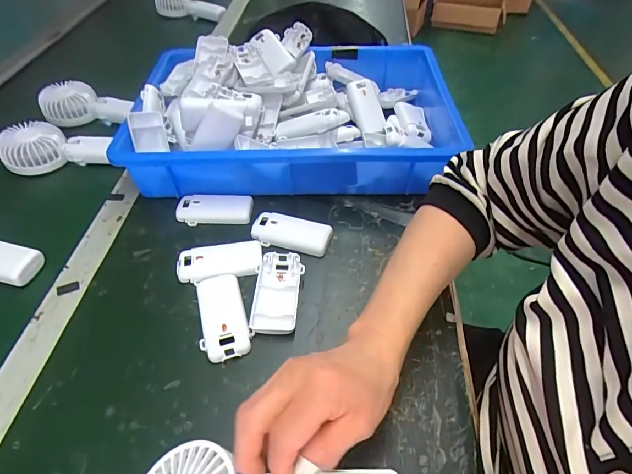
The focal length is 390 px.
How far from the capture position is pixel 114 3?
106.6cm

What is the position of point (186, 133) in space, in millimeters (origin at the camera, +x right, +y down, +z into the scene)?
(-164, -131, 496)

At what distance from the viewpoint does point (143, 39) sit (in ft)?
3.797

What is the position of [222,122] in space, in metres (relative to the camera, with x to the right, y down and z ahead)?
(-0.114, -0.139, 0.475)

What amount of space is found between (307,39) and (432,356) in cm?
50.1

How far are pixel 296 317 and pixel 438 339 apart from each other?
14.1 centimetres

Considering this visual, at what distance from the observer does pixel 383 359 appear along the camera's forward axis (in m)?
0.266

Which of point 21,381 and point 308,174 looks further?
point 308,174

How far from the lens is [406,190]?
1.665ft

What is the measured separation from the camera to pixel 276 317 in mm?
387

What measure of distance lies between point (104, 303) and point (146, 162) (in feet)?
0.551

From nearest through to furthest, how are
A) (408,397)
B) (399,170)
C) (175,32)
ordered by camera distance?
(408,397) → (399,170) → (175,32)

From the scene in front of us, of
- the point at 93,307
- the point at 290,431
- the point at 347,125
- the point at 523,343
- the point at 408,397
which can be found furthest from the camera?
the point at 347,125

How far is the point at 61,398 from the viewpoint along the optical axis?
346mm

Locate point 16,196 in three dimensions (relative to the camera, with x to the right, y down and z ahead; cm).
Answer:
(-87.5, -12.0, 114.4)

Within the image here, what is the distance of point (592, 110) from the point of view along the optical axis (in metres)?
0.259

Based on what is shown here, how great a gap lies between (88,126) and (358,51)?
48.8 centimetres

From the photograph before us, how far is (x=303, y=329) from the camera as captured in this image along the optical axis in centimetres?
38.7

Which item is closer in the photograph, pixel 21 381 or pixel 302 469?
pixel 302 469

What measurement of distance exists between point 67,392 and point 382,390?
0.939ft

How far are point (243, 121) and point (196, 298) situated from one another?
221 mm

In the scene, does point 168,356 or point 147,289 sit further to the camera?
point 147,289

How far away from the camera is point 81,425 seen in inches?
12.96
